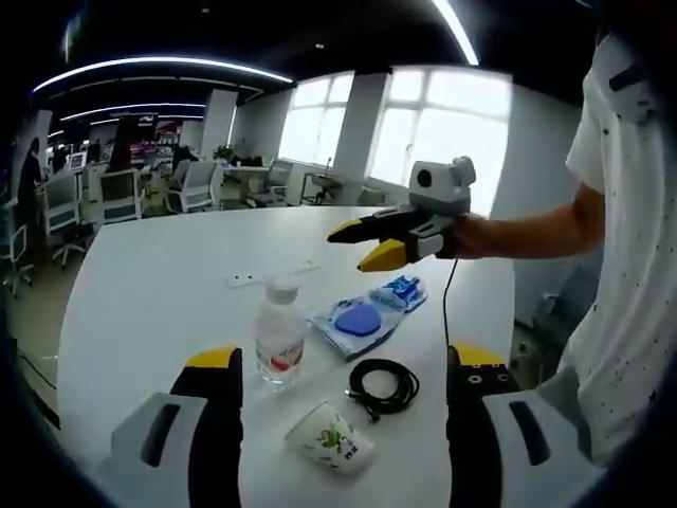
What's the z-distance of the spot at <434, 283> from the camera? 69.6 centimeters
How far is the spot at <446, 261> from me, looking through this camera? 92.6 centimeters
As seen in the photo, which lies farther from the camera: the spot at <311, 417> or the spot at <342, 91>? the spot at <342, 91>
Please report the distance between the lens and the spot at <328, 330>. 38.9 centimeters
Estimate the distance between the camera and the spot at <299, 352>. 24.3 centimeters
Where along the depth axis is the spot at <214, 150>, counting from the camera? 294.0 centimeters
